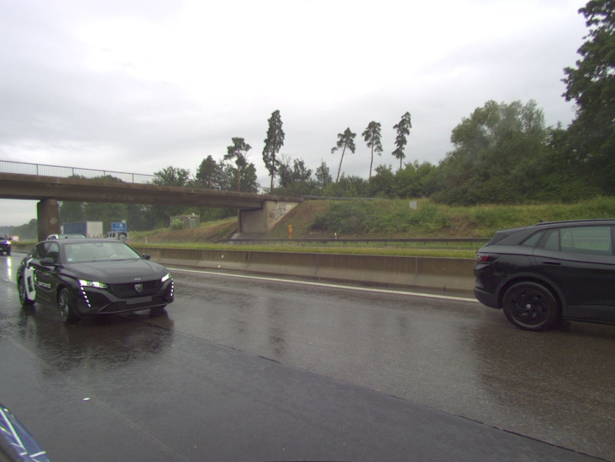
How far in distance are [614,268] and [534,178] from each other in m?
43.8

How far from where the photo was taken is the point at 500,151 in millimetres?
42931

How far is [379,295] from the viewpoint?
10.9m

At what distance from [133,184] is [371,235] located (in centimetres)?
2513

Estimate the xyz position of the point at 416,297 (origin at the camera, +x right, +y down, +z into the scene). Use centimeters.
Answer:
(290, 172, 1018)

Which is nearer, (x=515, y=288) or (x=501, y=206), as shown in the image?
(x=515, y=288)

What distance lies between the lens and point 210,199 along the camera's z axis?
152ft

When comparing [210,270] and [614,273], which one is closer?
[614,273]

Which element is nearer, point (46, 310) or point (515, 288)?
point (515, 288)

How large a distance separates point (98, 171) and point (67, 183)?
2.88 metres

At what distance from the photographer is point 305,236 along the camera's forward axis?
48.6m

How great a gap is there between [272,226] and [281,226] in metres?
1.56

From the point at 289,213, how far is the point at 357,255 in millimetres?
42880

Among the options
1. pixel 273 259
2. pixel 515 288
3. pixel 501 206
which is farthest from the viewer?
pixel 501 206

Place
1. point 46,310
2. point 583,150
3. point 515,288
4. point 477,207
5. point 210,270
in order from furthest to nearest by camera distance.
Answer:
point 583,150 → point 477,207 → point 210,270 → point 46,310 → point 515,288

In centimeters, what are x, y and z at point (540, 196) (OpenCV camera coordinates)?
(2462, -355, 4029)

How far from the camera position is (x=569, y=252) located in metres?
5.30

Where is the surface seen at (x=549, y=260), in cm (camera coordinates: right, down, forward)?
(348, 41, 547)

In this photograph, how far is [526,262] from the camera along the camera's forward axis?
18.6 feet

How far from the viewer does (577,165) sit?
1611 inches

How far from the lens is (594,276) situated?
5029mm

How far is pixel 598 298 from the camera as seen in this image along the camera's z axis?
16.5 feet

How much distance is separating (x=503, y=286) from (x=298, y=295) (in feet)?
26.7
